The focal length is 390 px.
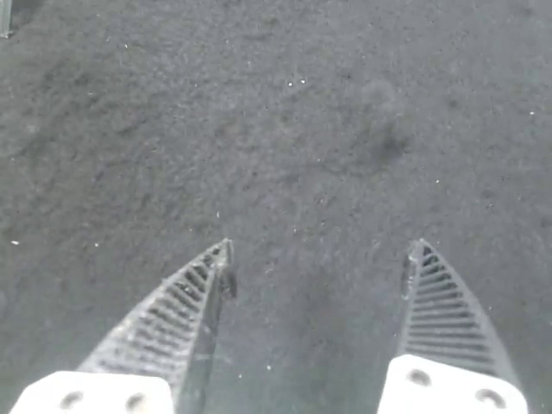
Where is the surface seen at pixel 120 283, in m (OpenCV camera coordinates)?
(-0.063, 0.034, 0.164)

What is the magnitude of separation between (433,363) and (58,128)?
0.593 feet

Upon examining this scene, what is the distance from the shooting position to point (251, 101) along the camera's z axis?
195mm

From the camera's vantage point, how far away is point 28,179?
0.574 feet

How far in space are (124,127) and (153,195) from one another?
38mm

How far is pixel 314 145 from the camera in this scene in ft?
0.624

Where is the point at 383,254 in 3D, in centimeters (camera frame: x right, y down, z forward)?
(5.0, 2.3, 17.6)

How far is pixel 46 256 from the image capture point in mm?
165

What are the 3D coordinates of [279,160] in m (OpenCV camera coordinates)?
(0.004, -0.020, 0.187)

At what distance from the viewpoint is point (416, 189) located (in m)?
0.187

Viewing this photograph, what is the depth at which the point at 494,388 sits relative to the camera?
0.074m

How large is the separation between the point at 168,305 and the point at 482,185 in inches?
6.34

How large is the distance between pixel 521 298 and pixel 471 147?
0.074 meters

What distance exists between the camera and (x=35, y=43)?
0.196m

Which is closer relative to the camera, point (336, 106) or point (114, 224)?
point (114, 224)

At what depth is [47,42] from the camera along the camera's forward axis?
0.646ft

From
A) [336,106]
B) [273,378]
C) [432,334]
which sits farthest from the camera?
[336,106]

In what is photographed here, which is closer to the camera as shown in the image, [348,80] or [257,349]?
[257,349]

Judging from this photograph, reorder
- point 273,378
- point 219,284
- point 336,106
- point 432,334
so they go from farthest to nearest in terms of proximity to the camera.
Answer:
point 336,106 → point 273,378 → point 219,284 → point 432,334

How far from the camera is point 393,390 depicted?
2.90 inches

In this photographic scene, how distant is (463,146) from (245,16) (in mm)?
132

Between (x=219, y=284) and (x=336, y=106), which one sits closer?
(x=219, y=284)

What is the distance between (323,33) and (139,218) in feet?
0.449
